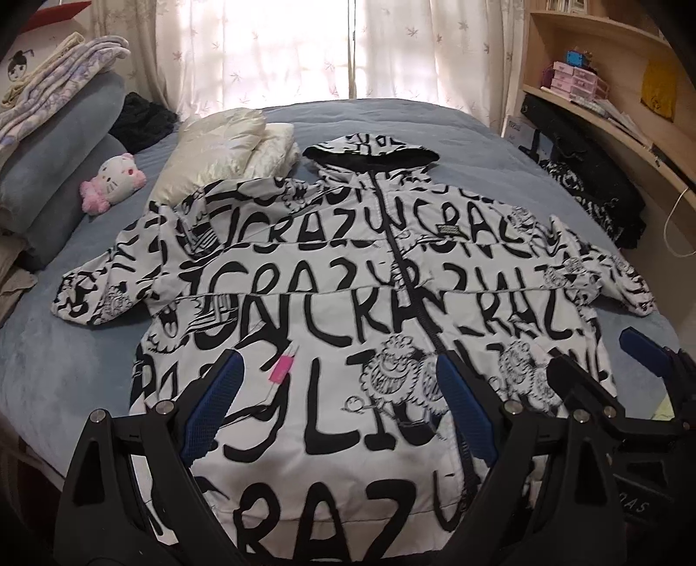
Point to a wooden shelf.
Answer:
(596, 117)

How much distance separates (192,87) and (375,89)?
1.155m

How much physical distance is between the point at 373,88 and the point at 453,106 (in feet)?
1.661

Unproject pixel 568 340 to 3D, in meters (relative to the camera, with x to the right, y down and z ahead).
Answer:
(0.346, 0.094, 0.295)

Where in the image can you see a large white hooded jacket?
(348, 305)

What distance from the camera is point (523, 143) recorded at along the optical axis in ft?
3.963

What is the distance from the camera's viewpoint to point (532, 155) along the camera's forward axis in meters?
1.164

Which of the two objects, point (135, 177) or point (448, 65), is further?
point (448, 65)

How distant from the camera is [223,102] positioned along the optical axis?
130.5 cm

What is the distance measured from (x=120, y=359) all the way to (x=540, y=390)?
0.589m

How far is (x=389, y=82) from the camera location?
127.0 cm

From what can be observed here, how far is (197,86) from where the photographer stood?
1183 millimetres

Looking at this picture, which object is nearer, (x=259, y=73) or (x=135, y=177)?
(x=135, y=177)

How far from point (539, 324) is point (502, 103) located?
159.8 centimetres

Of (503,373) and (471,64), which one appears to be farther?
(471,64)

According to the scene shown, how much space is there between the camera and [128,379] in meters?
0.274

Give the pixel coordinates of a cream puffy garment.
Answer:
[226,148]

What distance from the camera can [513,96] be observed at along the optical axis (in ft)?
3.689

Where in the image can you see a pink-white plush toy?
(113,179)

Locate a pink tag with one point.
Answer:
(281, 368)

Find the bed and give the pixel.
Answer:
(479, 144)

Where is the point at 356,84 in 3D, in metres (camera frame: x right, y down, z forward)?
(0.078, -1.157, 1.299)

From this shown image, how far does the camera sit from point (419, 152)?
0.668 meters
